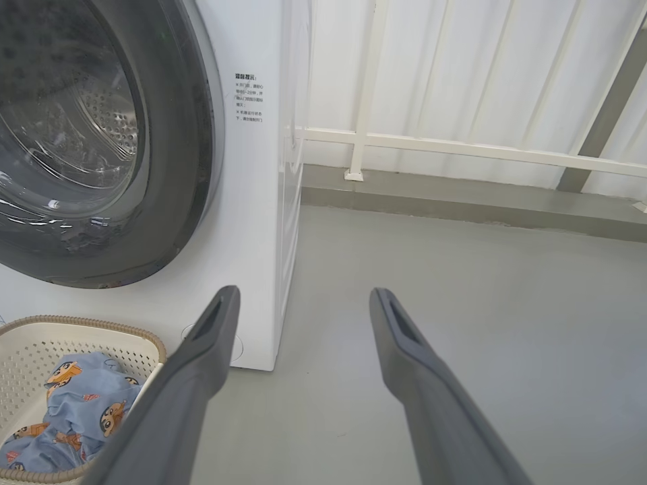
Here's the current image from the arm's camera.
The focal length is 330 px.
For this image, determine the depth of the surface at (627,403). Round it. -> 25 inches.
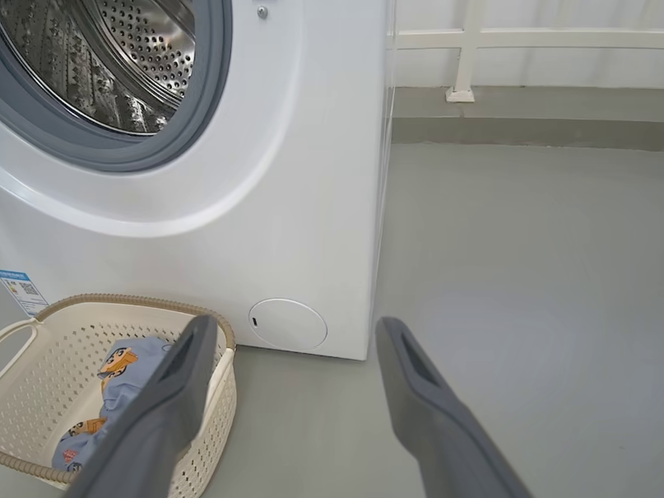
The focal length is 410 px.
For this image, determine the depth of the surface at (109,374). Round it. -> 18 inches.
